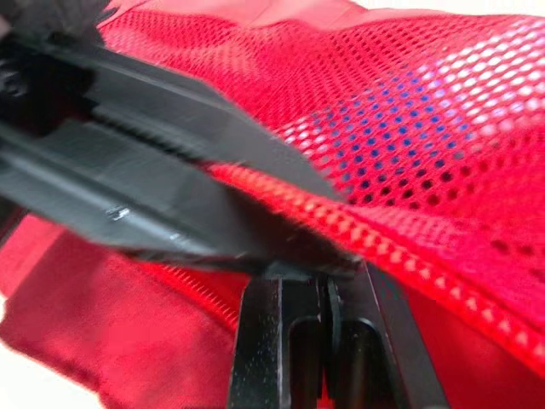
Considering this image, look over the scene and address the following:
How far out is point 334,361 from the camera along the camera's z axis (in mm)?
62

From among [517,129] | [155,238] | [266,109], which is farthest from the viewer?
[266,109]

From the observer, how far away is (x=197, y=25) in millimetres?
179

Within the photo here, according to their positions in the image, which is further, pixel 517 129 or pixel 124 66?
pixel 517 129

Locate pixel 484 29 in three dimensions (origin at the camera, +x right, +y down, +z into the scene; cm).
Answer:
(7.7, -6.5, 12.1)

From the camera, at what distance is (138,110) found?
0.059 metres

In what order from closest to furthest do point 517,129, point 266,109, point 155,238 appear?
point 155,238 < point 517,129 < point 266,109

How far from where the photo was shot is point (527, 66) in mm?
103

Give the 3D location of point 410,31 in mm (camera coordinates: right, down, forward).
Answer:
(56, -72, 136)

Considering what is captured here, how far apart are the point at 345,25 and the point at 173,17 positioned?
3.77 inches

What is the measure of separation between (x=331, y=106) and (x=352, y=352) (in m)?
0.090

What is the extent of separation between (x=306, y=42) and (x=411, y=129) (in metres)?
0.081

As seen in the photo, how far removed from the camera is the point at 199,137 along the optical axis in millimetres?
59

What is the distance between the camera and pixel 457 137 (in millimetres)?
97

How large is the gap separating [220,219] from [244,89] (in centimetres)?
10.4

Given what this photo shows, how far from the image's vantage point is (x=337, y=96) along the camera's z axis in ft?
0.415

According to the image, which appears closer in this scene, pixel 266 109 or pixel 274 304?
pixel 274 304

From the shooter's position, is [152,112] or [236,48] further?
[236,48]

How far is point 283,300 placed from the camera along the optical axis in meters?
0.063

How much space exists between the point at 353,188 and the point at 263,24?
12.7cm

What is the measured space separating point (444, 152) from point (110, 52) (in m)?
0.088

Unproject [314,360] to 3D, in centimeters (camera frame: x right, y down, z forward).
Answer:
(0.7, 2.9, 6.3)

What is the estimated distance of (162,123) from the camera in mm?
59
